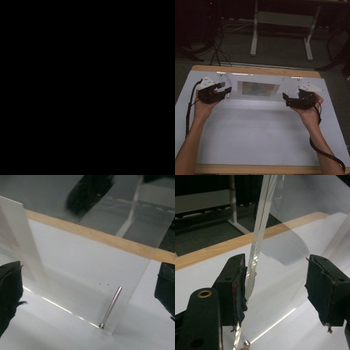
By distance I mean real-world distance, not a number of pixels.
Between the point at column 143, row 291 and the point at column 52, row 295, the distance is 6.1 in.
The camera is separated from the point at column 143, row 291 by 11.0 in.
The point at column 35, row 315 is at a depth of 8.9 in.
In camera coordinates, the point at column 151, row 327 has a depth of 9.2 in.
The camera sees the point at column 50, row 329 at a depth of 8.4 in.
